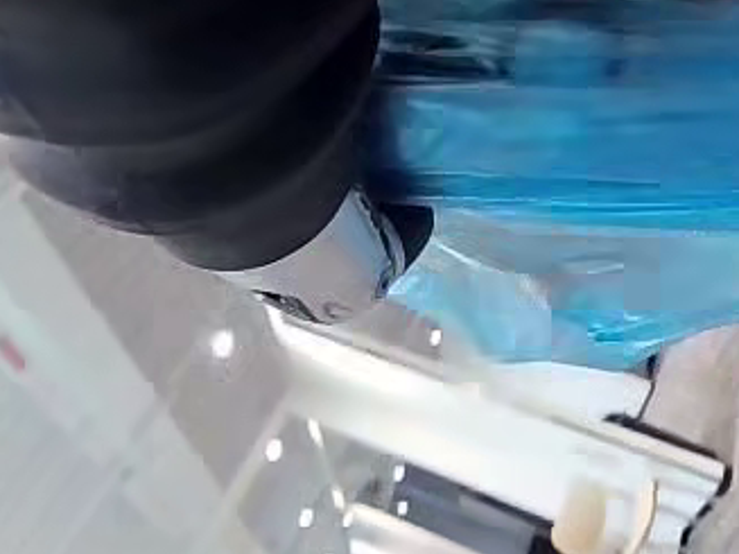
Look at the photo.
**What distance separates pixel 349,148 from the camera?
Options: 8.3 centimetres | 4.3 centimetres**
8.3 centimetres

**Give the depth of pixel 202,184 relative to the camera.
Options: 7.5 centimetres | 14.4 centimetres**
7.5 centimetres

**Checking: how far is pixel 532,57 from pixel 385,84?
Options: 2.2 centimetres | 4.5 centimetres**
2.2 centimetres

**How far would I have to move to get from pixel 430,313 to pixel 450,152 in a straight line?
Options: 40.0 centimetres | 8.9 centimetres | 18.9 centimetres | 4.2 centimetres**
8.9 centimetres

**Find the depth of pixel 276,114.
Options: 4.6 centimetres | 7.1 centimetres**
7.1 centimetres

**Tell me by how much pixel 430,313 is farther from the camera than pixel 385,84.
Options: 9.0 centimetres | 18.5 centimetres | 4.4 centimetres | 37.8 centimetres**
9.0 centimetres

